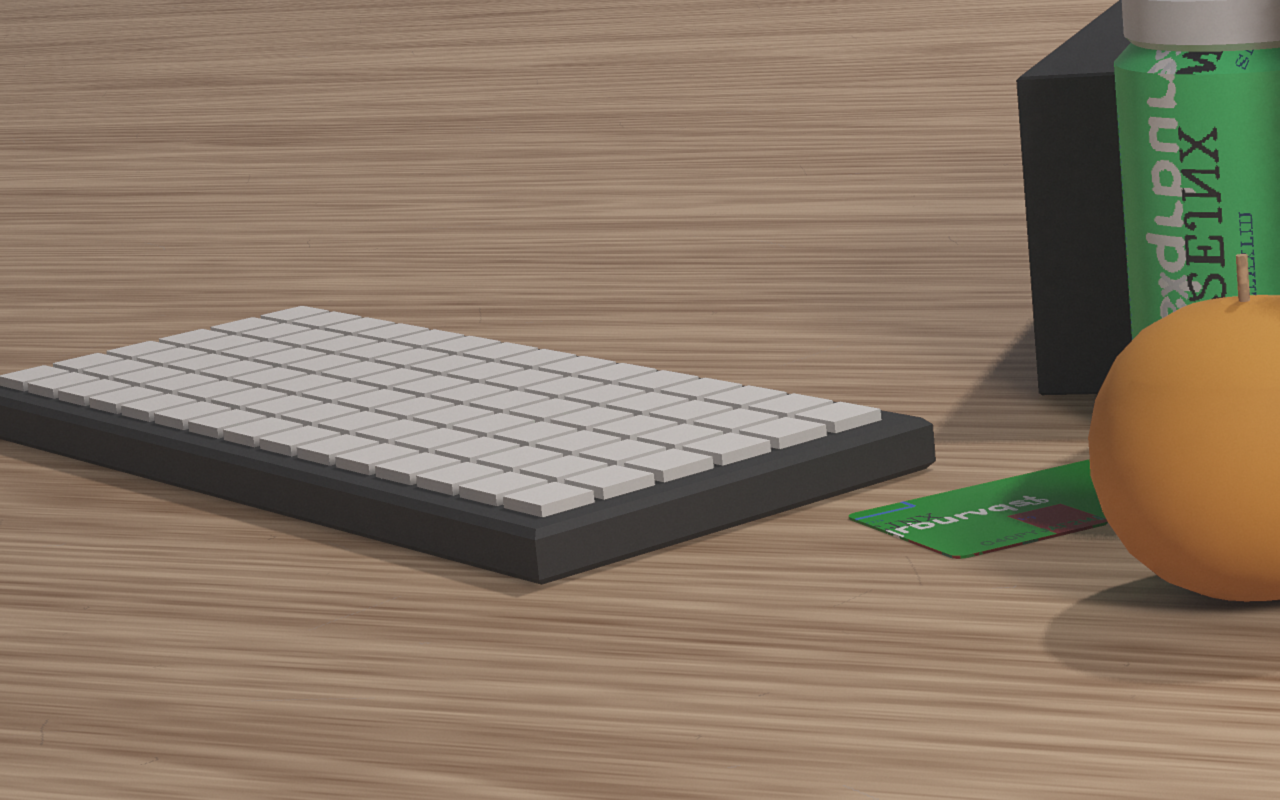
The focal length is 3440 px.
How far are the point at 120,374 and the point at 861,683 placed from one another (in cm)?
37.9

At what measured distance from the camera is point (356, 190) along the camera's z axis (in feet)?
4.786

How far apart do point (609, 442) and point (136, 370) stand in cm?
21.0

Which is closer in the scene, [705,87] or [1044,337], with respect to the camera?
[1044,337]

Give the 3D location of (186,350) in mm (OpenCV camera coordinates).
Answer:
(-141, -15, 1067)

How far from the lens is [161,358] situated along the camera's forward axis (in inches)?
41.68

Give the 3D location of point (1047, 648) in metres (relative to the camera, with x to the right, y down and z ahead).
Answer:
(0.088, 0.054, 0.742)

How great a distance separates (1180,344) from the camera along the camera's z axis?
74.2cm

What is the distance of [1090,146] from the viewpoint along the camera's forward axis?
0.950 m

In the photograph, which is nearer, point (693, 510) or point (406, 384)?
point (693, 510)

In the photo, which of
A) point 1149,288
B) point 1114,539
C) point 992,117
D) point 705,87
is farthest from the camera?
point 705,87

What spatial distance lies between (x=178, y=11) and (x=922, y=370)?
52.98 inches

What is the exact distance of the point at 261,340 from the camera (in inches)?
42.41

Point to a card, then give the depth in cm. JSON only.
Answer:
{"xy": [994, 513], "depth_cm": 85.1}

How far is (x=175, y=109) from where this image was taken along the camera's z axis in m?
1.782

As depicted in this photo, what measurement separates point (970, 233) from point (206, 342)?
297 millimetres

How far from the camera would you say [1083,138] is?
950 mm

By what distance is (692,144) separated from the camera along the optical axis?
1.494 meters
